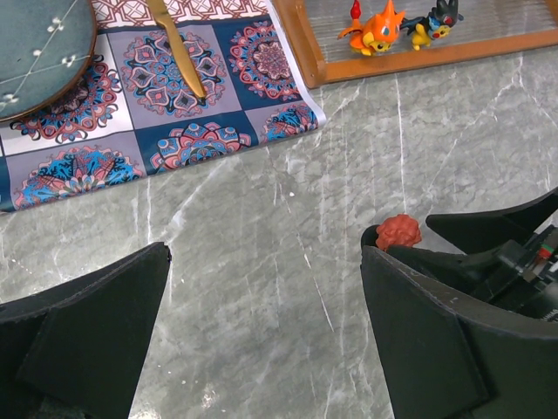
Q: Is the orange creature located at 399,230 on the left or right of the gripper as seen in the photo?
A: right
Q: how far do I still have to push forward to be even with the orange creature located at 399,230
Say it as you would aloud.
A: five inches
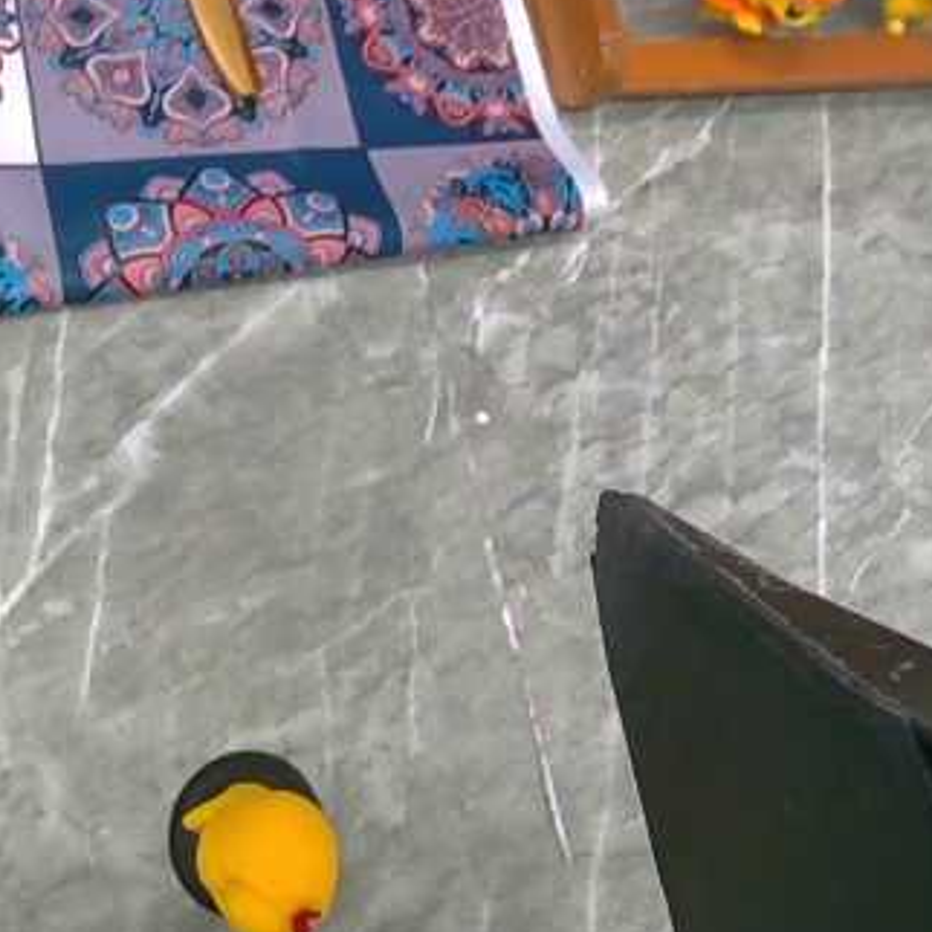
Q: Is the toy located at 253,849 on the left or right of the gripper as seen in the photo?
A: left
